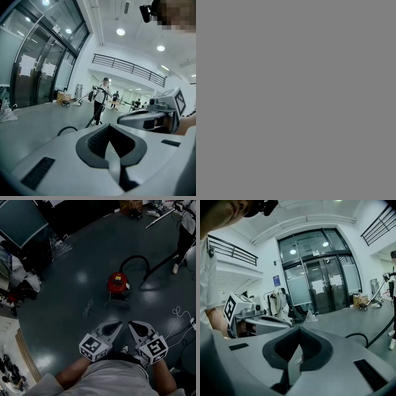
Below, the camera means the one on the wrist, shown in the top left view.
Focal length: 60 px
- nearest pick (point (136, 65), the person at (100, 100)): person at (100, 100)
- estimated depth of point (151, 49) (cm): 250
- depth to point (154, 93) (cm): 349
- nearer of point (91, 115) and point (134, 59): point (91, 115)
